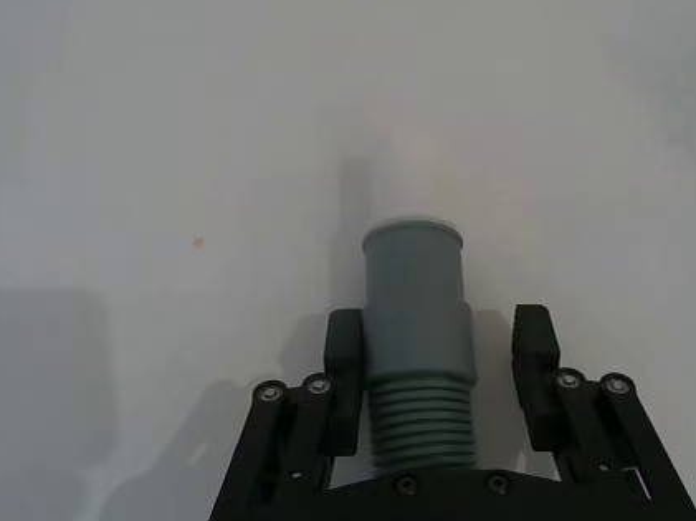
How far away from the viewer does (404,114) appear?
0.199 meters

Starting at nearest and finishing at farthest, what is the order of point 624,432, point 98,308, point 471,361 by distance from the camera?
point 624,432 < point 471,361 < point 98,308

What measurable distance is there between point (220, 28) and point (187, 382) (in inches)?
4.54

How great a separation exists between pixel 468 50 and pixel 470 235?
66 mm

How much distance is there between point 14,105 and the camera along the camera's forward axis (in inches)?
8.16

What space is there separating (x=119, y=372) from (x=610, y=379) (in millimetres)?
123

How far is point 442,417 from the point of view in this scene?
0.494 ft

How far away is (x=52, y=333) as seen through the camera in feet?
0.593

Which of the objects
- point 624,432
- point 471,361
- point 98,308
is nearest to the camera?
point 624,432

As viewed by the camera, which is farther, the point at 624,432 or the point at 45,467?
the point at 45,467

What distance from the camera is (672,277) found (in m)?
0.171

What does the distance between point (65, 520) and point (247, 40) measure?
147 millimetres

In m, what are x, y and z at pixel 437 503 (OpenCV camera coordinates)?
(0.016, 0.042, 0.112)

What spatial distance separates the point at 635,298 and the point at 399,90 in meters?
0.095

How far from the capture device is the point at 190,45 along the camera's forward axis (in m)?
0.214

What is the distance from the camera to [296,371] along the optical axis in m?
0.171

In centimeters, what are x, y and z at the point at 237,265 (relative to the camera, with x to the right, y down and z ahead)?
(-3.0, 0.1, 18.4)

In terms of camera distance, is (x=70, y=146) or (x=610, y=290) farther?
(x=70, y=146)

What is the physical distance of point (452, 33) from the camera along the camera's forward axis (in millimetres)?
210

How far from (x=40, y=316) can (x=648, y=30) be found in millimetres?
204

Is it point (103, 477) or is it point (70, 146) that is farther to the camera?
point (70, 146)

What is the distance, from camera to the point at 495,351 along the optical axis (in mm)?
168

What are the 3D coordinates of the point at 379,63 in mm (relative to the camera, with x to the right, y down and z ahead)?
(10, -63, 207)
